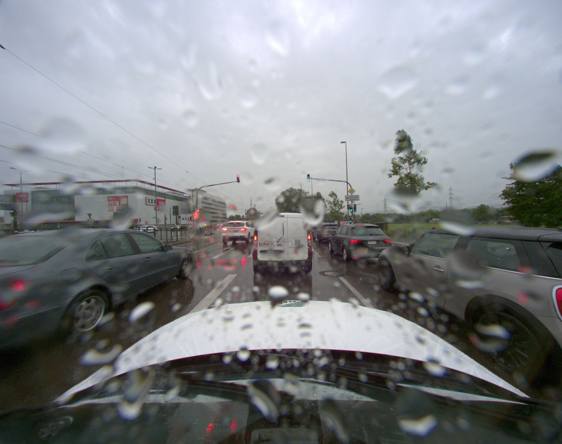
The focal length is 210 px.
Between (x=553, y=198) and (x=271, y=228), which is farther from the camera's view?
(x=553, y=198)

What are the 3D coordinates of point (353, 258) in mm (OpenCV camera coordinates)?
(2442, 1326, 7432)

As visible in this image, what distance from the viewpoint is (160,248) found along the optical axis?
183 inches

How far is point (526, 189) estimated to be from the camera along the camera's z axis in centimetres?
2896

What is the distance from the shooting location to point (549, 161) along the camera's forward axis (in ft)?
98.2

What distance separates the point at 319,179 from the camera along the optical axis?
23.3 metres

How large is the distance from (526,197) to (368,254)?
36.7 m

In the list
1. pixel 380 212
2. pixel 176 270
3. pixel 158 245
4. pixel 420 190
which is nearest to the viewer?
pixel 158 245

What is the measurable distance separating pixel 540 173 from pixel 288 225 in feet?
145

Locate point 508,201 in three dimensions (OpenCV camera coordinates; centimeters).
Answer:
(3239, -272, 3041)

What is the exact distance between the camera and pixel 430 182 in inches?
604

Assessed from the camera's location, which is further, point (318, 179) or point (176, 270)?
point (318, 179)

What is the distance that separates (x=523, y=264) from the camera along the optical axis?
7.03 ft

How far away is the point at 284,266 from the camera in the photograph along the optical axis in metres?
5.77

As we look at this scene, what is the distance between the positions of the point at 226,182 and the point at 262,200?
18.6 meters

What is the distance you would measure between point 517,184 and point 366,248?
124 feet

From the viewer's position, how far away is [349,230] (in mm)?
7736

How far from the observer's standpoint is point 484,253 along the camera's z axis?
9.28 ft

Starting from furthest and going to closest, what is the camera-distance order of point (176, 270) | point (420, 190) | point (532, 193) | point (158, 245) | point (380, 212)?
1. point (532, 193)
2. point (380, 212)
3. point (420, 190)
4. point (176, 270)
5. point (158, 245)

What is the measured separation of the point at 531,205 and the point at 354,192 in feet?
96.5

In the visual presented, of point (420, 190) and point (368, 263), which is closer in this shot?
point (368, 263)

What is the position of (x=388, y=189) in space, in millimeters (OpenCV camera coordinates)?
(10678, -3189, 21741)

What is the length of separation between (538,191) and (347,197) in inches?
1115
